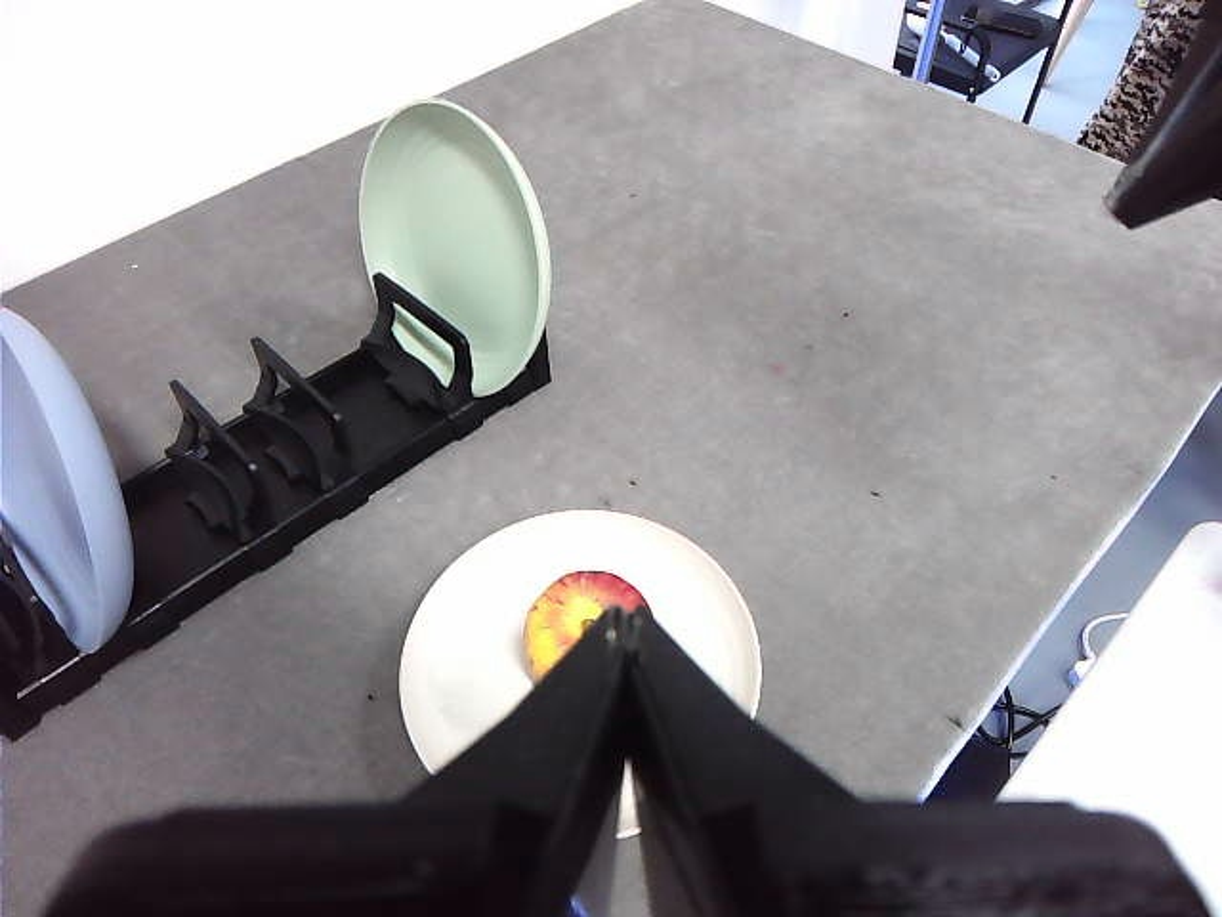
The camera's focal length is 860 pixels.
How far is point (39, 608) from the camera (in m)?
0.51
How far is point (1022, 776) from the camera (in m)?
0.47
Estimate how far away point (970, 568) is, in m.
0.56
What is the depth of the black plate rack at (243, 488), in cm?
55.1
